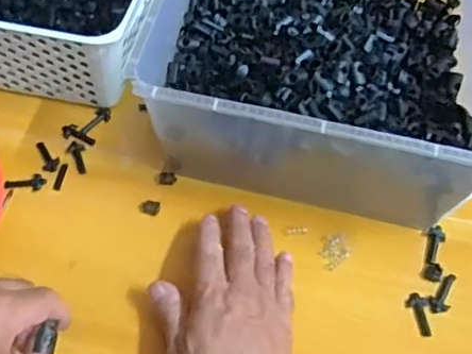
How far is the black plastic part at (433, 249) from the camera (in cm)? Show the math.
Opposite edges: (437, 225), (433, 282)
Physical size ~ 4.9 cm
Size in pixels = sqrt((437 - 433)**2 + (282 - 225)**2) = 57 px
Focal length ~ 610 px
Distance = focal length * physical size / size in pixels = 610 * 4.9 / 57 = 52.4 cm
